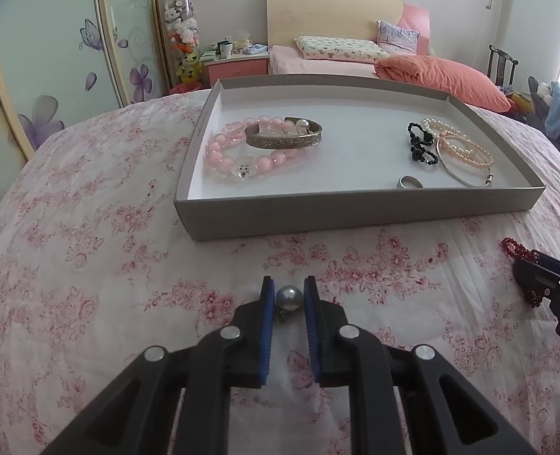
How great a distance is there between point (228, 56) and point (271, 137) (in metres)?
1.788

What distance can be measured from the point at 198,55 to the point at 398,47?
1630mm

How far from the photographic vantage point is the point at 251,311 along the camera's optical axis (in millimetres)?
87

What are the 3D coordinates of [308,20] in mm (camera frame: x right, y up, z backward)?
(211, 1645, -1458)

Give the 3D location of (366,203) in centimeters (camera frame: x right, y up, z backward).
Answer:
(4.8, 1.3, -13.2)

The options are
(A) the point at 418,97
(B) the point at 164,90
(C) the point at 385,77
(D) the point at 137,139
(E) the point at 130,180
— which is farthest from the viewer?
(B) the point at 164,90

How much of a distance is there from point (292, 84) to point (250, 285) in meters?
0.241

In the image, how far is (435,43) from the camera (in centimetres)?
158.8

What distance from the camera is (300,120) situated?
0.215 meters

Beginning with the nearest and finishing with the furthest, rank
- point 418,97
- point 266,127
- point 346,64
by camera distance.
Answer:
point 266,127 < point 418,97 < point 346,64

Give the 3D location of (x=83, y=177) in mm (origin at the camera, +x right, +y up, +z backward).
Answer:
(-212, 53, -201)

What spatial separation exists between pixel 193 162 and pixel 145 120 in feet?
0.611

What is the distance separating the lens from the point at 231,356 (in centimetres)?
6.7

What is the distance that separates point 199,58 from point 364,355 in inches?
83.21

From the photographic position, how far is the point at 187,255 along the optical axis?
14.3 cm

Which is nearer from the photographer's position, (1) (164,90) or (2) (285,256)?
(2) (285,256)

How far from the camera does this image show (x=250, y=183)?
0.178m

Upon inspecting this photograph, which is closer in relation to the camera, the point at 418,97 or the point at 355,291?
the point at 355,291

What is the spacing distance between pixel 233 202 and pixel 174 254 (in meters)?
0.054

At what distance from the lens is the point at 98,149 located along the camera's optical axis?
0.235 m

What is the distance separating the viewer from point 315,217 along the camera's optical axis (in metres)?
0.139

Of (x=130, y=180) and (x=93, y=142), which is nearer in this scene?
(x=130, y=180)

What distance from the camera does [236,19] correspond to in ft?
4.756
